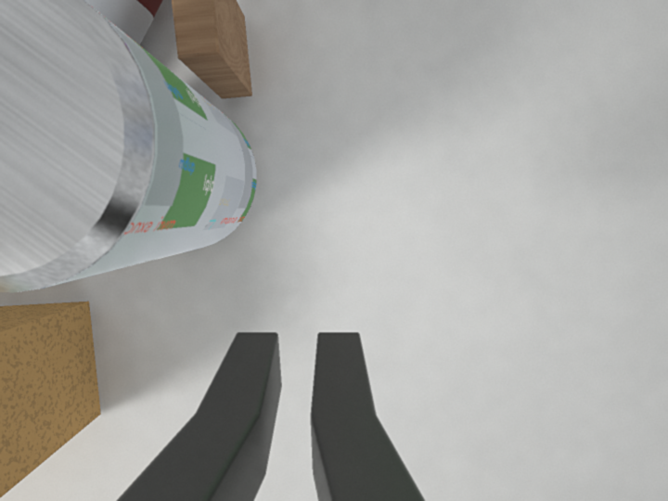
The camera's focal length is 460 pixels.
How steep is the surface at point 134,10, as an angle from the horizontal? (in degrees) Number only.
71
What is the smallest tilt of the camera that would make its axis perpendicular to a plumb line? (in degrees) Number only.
85
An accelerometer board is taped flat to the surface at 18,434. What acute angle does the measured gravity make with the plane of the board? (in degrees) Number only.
0
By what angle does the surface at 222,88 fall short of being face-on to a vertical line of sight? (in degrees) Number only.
90
